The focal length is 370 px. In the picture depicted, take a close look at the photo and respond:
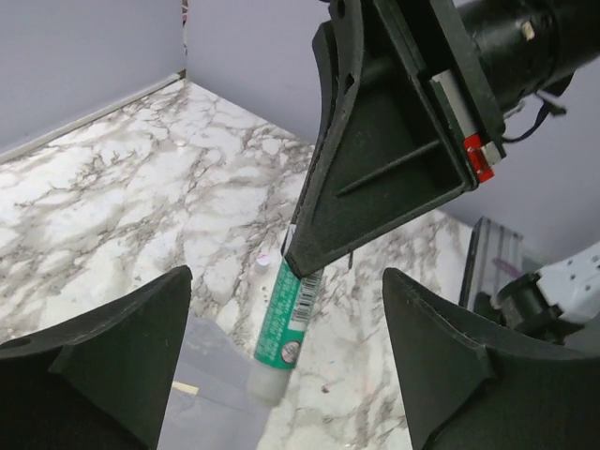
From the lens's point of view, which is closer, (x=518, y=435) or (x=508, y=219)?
(x=518, y=435)

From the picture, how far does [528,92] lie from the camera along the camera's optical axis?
0.179m

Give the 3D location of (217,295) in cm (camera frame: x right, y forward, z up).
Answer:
(-11.6, 49.3, -8.9)

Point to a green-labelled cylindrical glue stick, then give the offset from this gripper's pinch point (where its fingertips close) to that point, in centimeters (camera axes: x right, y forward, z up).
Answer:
[281,323], offset (-0.2, 0.4, -2.0)

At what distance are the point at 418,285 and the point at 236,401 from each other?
355 millimetres

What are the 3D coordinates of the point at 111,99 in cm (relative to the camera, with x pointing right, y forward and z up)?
(-37.3, 70.6, 25.2)

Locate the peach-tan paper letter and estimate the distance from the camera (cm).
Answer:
(185, 387), 40.5 cm

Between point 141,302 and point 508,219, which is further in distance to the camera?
point 508,219

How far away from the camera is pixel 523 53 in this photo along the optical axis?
0.539ft

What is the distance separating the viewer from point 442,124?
0.492 feet

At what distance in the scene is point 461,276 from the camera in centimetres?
64.5

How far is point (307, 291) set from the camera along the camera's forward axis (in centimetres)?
15.5

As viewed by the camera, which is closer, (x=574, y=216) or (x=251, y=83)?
(x=574, y=216)

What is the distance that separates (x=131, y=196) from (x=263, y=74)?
15.65 inches

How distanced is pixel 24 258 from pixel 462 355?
539mm

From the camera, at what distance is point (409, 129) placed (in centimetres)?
16.0

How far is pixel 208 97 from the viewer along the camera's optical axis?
0.808 metres

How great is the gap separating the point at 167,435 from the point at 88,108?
0.586 m

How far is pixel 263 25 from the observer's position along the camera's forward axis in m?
0.719
